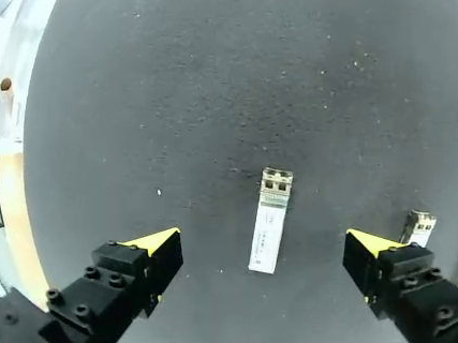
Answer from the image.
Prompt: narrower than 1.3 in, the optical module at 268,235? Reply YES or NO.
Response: YES

